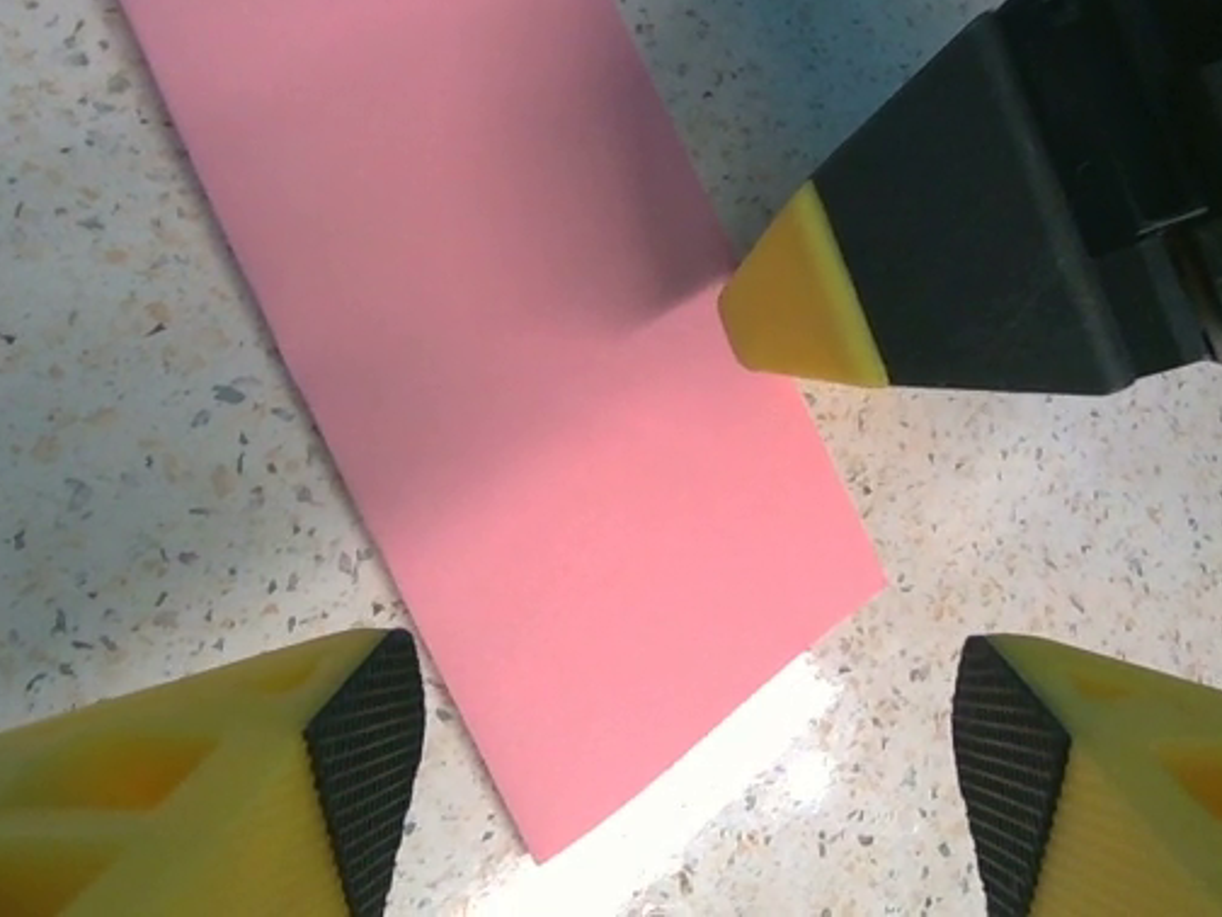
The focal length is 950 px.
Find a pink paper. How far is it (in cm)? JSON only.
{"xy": [427, 134], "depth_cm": 19.0}
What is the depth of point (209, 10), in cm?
17.4
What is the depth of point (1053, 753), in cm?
7.1
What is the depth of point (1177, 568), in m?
0.268
